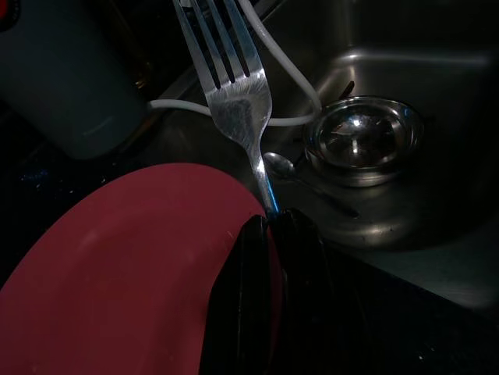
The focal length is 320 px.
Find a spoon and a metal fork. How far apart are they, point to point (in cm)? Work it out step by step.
Spoon: pixel (281, 167), depth ≈ 52.3 cm
Metal fork: pixel (239, 101), depth ≈ 11.9 cm
Offset in the image plane ≈ 5.6 cm
Depth offset = 52.3 − 11.9 = 40.4 cm
Total distance = √(offset in the image plane² + depth offset²) = √(5.6² + 40.4²) = 40.8 cm
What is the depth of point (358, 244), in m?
0.413
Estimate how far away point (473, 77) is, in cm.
50.4
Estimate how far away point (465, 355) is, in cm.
13.4
